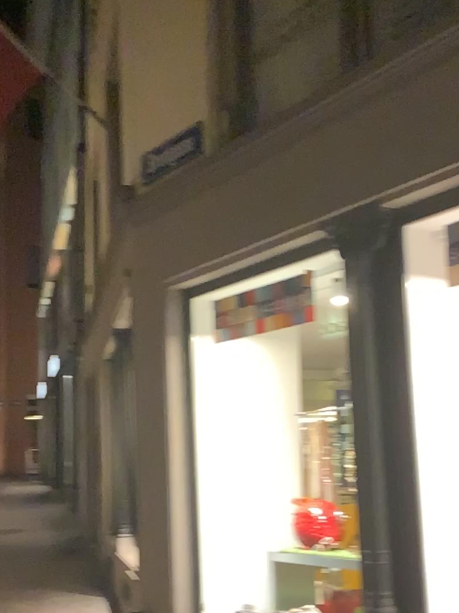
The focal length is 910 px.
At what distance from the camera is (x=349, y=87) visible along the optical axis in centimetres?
457

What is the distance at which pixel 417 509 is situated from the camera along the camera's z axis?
4236 millimetres

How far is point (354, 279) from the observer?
15.2 ft

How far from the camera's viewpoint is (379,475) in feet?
14.3

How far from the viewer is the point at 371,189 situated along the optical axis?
4.45m

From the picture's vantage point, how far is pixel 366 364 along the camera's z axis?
4504 millimetres

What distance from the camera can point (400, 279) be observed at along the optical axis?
4.40 metres

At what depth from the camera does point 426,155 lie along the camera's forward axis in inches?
162
